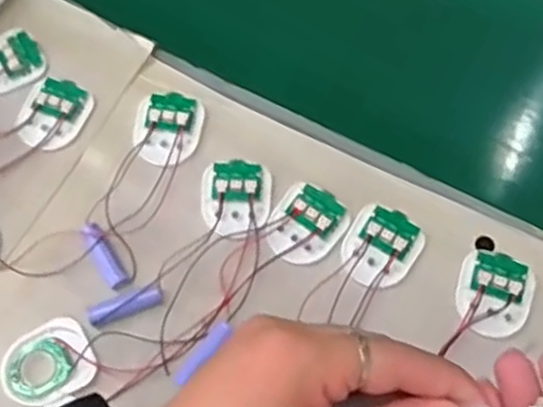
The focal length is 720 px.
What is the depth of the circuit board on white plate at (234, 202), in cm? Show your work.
Edge pixels: (233, 159), (233, 235)
Actual span ≈ 5.3 cm
Span in the image = 235 − 159 = 76 px
Distance from the camera = focal length × actual span / span in the image = 720 × 5.3 / 76 = 50.2 cm
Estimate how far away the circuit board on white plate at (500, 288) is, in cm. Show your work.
Edge pixels: (494, 250), (493, 338)
Actual span ≈ 5.8 cm
Span in the image = √((494 − 493)² + (338 − 250)²) = 88 px
Distance from the camera = focal length × actual span / span in the image = 720 × 5.8 / 88 = 47.5 cm
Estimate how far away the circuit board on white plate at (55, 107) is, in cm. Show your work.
Edge pixels: (70, 80), (31, 146)
Actual span ≈ 5.7 cm
Span in the image = √((70 − 31)² + (146 − 80)²) = 77 px
Distance from the camera = focal length × actual span / span in the image = 720 × 5.7 / 77 = 53.3 cm
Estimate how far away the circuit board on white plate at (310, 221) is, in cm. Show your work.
Edge pixels: (329, 192), (282, 258)
Actual span ≈ 5.6 cm
Span in the image = √((329 − 282)² + (258 − 192)²) = 81 px
Distance from the camera = focal length × actual span / span in the image = 720 × 5.6 / 81 = 49.8 cm
